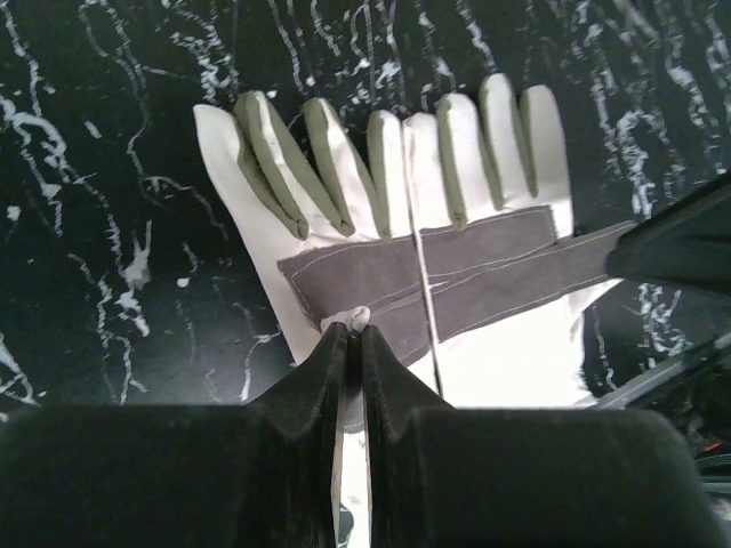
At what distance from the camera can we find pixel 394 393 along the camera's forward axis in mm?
87

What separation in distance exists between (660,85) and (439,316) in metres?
0.296

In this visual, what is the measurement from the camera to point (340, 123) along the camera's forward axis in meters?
0.289

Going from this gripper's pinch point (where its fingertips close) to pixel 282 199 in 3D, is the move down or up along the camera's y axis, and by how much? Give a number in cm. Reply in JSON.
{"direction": "up", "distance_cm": 6.4}

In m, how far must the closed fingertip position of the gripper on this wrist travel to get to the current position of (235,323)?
0.139

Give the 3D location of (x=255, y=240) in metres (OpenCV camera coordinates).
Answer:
(-0.059, -0.022, 0.262)

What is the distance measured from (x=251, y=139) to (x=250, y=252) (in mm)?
65

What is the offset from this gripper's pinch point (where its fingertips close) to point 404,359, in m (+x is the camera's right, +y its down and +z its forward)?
(0.032, 0.034, 0.141)

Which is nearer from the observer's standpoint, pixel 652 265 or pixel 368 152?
pixel 652 265

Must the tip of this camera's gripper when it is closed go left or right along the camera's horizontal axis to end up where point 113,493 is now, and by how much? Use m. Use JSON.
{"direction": "left", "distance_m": 0.016}

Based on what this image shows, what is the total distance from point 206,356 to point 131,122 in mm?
139

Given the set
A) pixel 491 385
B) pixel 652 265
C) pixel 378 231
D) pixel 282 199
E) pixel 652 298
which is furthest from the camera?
pixel 652 298

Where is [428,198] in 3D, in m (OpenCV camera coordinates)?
(0.049, -0.054, 0.302)

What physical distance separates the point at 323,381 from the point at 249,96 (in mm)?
206

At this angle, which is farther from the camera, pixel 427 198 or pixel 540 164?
pixel 540 164

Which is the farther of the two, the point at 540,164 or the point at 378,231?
the point at 540,164

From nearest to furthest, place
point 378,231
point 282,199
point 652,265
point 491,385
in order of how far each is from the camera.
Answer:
point 652,265, point 282,199, point 378,231, point 491,385

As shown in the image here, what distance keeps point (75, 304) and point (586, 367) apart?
0.363 metres

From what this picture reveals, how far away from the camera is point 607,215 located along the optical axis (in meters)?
0.365

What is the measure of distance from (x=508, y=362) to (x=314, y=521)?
28.5 cm

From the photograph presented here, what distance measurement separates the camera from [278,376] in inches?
10.92

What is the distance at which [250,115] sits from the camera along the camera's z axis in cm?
24.9

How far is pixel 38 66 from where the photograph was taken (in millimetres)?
234

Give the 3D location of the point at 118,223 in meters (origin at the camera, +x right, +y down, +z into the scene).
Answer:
(-0.132, -0.031, 0.247)

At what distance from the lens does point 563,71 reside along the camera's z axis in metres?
0.349

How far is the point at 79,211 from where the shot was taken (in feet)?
0.789

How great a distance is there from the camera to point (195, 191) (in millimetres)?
260
